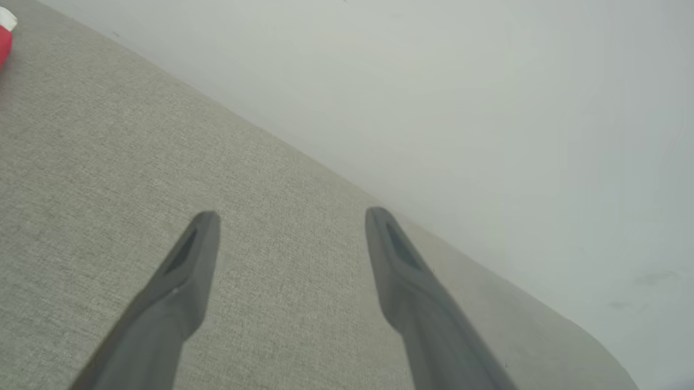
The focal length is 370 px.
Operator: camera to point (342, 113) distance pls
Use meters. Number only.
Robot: 0.606
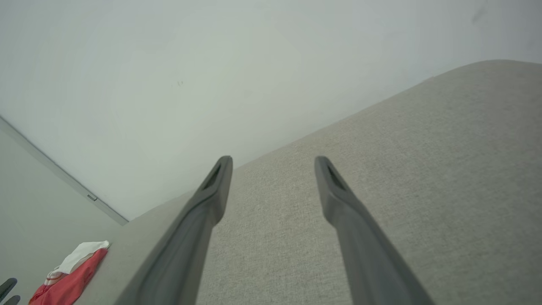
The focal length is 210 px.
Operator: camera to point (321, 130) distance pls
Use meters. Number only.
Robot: 0.455
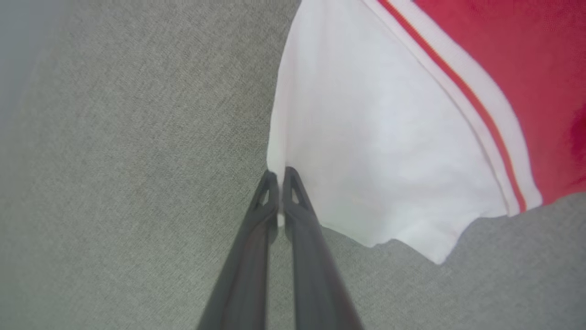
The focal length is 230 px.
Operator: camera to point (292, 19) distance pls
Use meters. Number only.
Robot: 0.112
